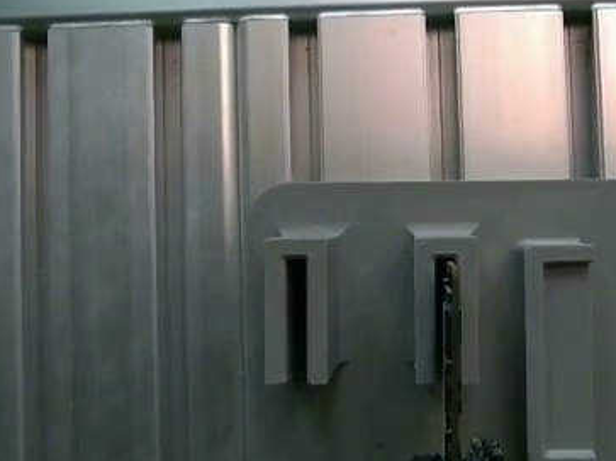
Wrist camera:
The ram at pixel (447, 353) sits 156 mm from the camera.
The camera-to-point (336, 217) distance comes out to 187 mm.
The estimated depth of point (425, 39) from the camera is 188 mm.
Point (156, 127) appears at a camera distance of 202 mm.
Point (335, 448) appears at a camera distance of 189 mm.
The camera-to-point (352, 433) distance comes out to 188 mm.
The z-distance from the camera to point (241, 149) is 196 mm.
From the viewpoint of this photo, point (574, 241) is 175 mm away.
